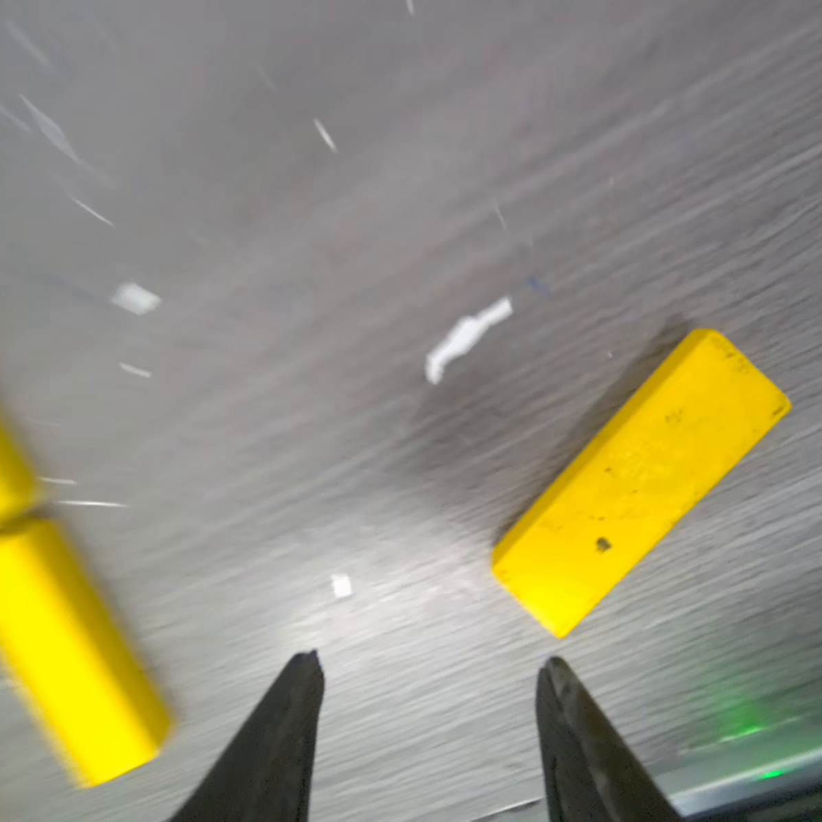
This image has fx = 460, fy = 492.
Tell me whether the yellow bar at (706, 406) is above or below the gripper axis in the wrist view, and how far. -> The yellow bar at (706, 406) is 1.5 inches up.
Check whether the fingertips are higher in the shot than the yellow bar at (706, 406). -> No.
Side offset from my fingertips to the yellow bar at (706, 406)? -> Estimate: 2.6 inches right.
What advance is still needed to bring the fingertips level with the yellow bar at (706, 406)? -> 1.7 inches ahead.
